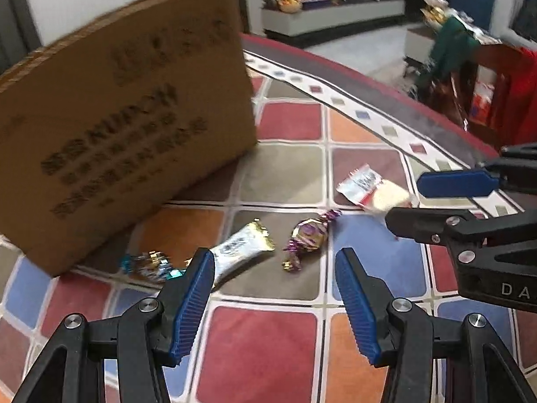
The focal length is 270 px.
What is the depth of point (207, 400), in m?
0.12
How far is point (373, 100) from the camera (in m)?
0.30
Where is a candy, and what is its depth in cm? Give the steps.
Position in the image: (311, 233)
Opposite edges: (282, 264), (332, 210)
Size in pixels = √((332 - 282)² + (264 - 210)²) = 74 px
Physical size ≈ 4.9 cm
Depth = focal length × physical size / size in pixels = 270 × 4.9 / 74 = 17.9 cm
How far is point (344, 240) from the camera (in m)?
0.18
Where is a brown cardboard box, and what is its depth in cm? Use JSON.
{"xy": [112, 118], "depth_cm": 14.2}
